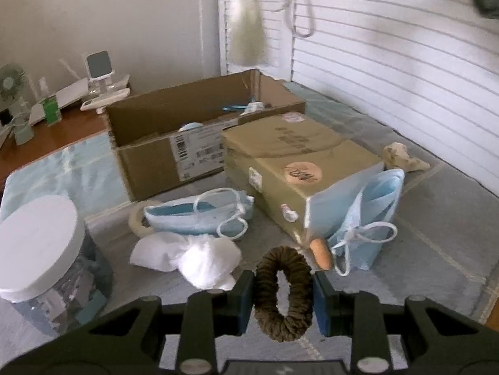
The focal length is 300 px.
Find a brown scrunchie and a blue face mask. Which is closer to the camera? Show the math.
Brown scrunchie: at (282, 328), depth ≈ 13.0 cm
Blue face mask: at (365, 229), depth ≈ 21.6 cm
Depths: 13.0 < 21.6
Closer: brown scrunchie
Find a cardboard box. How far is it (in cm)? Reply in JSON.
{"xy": [158, 157], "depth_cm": 27.8}
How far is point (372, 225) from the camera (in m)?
0.21
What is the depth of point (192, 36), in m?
0.88
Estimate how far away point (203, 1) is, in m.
0.81
